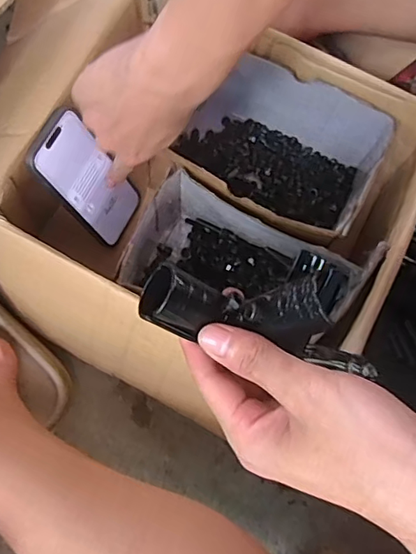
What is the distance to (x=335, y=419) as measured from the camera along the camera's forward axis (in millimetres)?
232

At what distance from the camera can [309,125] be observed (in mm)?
562

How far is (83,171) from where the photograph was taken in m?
0.469

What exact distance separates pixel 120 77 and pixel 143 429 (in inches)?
12.75

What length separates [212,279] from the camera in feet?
1.699

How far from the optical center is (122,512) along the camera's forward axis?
36.0 centimetres

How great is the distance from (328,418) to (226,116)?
1.457 feet

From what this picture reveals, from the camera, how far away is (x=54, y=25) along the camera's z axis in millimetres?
491

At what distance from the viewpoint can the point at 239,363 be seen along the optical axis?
0.266 m

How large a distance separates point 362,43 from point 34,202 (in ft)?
1.444

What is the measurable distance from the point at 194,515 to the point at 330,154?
0.401 metres

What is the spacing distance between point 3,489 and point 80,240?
0.796 ft

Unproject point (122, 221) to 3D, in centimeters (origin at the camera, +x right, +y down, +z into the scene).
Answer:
(-9.4, -6.0, 52.5)

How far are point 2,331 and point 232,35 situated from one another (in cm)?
32.9

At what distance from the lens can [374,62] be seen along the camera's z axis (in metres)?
0.641

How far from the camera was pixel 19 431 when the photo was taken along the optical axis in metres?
0.394

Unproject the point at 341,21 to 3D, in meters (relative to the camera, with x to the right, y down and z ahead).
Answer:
(0.138, -0.278, 0.552)

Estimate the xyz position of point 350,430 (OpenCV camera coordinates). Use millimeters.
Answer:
(57, 63, 229)
